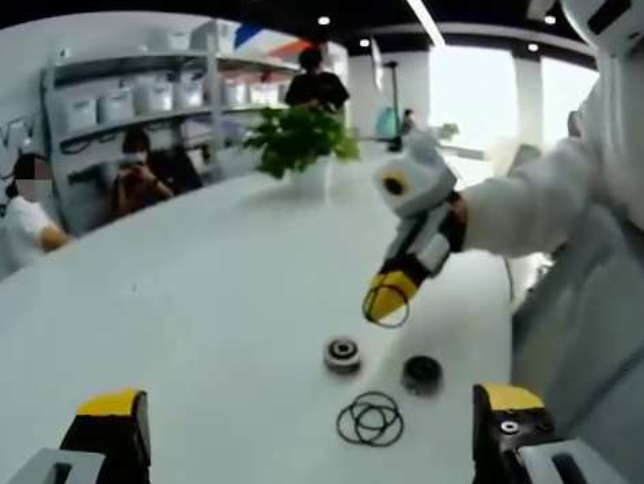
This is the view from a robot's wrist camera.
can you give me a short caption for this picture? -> robot arm working at a white table
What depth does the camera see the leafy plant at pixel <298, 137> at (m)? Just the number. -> 0.82
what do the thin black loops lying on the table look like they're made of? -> they look like they're made of rubber.
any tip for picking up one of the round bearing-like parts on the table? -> grip it gently by its outer rim
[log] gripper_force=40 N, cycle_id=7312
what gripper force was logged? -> 40 N
